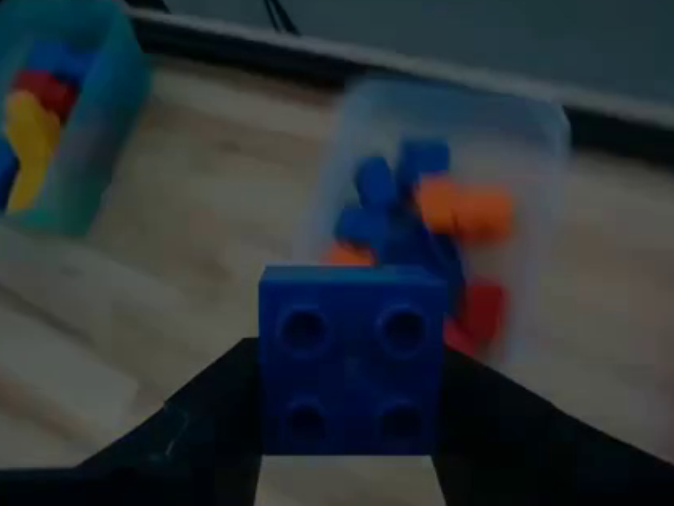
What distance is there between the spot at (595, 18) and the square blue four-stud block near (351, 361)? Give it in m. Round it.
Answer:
About 1.50 metres.
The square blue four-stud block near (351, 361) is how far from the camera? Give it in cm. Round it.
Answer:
Approximately 9 centimetres.
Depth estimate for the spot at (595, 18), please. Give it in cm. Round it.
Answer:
I'd say 133 centimetres.
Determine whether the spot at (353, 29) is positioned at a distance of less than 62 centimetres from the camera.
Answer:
no
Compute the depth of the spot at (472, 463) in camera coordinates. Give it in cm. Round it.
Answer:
The camera is 8 centimetres from the spot at (472, 463).
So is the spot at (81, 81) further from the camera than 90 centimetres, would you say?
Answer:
no
